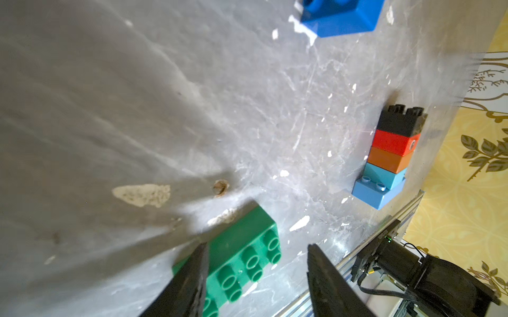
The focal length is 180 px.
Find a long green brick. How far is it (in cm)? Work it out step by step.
Location: (241, 255)
Edges: (212, 239), (252, 283)
Size in pixels = sqrt((252 - 212)^2 + (283 - 239)^2) = 59 px
True size: about 3.6 cm
Depth = focal length * true size / size in pixels = 180 * 3.6 / 59 = 11.0 cm
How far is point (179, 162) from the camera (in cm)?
8.4
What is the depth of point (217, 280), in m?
0.098
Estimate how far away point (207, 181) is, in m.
0.096
